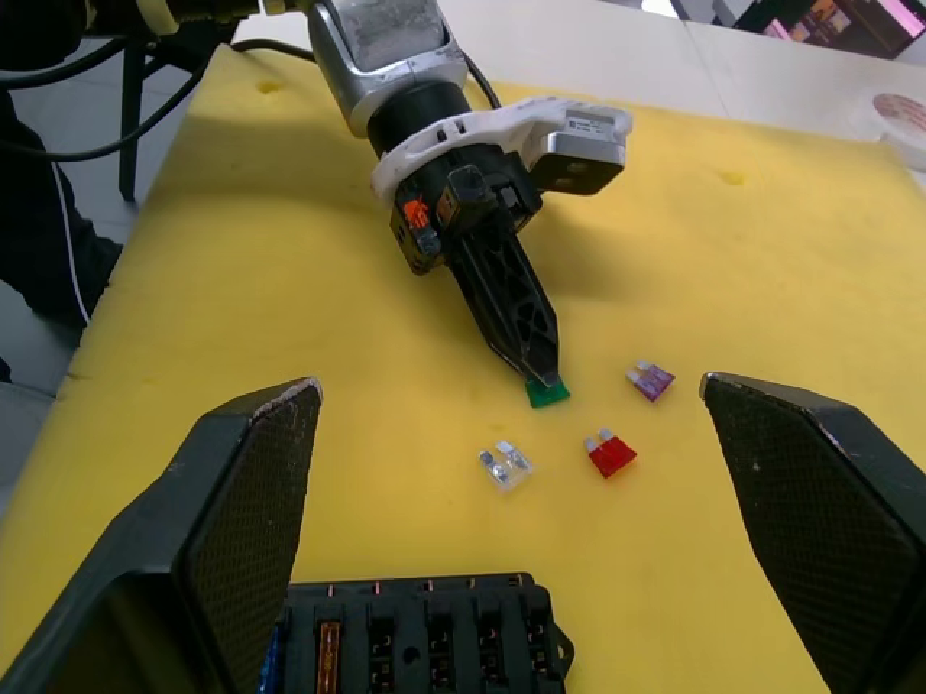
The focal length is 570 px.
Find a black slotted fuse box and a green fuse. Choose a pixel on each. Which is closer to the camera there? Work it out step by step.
Black slotted fuse box: pixel (420, 633), depth ≈ 17.0 cm
Green fuse: pixel (546, 391), depth ≈ 25.5 cm
Compare the depths: 17.0 < 25.5
Closer: black slotted fuse box
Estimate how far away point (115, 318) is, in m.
0.238
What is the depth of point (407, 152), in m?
0.236
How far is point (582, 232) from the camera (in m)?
0.327
